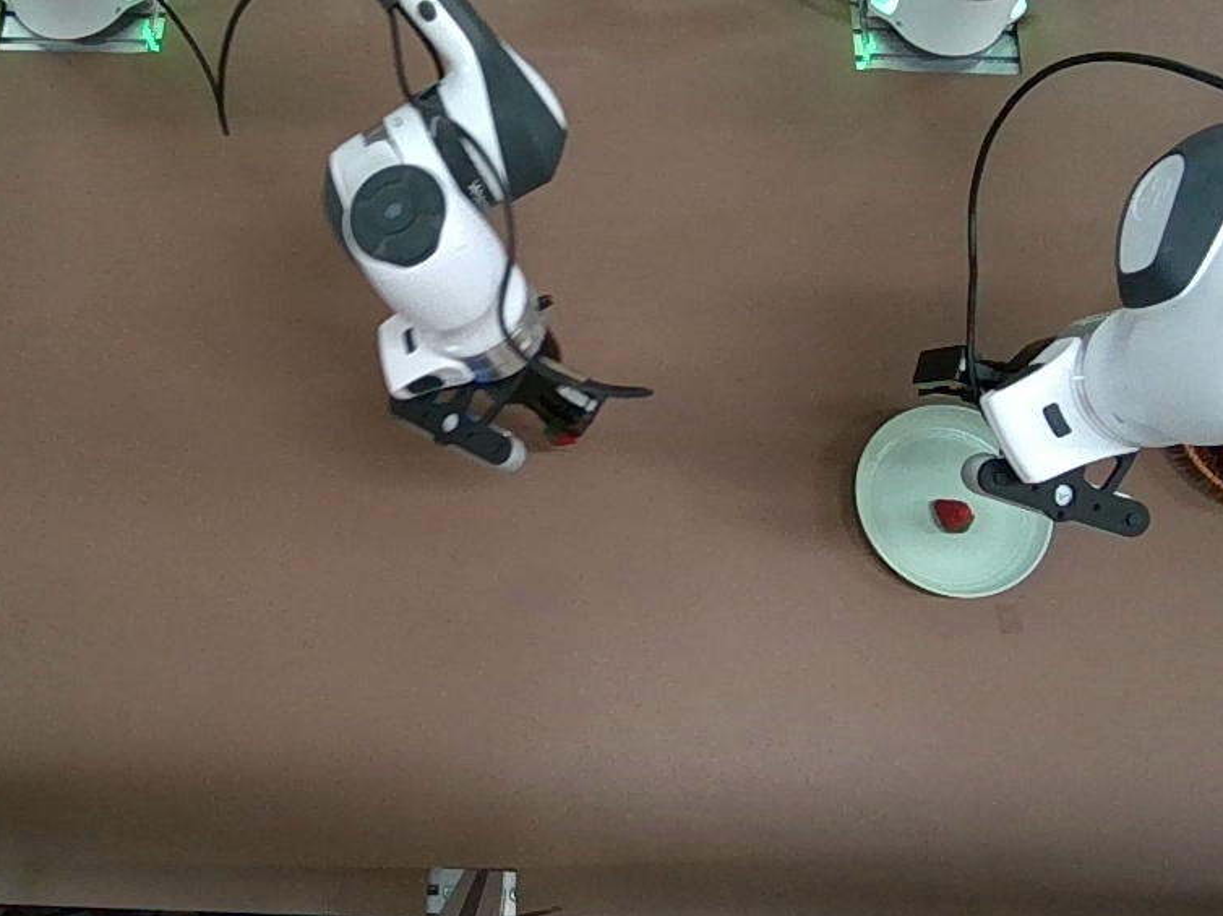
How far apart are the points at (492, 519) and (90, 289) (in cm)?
51.0
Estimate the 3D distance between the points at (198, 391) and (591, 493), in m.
0.426
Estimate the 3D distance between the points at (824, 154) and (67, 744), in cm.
101.1
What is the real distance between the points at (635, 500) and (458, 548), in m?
0.187
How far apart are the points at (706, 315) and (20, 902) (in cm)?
87.8
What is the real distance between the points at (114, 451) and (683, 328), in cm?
61.4
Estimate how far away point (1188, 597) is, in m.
1.046
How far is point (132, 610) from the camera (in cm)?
104.4
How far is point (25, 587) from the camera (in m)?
1.050
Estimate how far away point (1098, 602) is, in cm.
104.7
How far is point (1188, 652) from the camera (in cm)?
103.0
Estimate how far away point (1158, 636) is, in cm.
103.6
